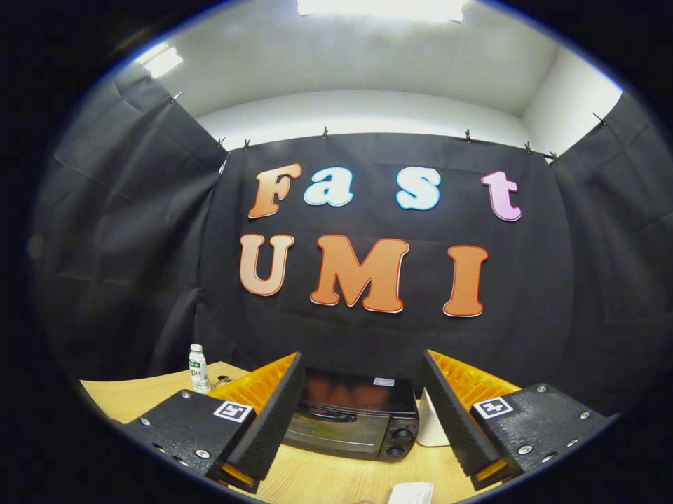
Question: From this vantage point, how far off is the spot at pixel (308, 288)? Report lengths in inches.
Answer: 33.7

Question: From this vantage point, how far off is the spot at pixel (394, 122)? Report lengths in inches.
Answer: 67.9

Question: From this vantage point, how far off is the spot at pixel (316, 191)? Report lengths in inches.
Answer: 39.3

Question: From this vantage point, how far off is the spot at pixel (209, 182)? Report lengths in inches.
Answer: 45.3

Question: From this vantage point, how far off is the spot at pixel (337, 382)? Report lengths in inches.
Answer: 16.9

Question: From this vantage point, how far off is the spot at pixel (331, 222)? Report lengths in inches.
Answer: 36.2

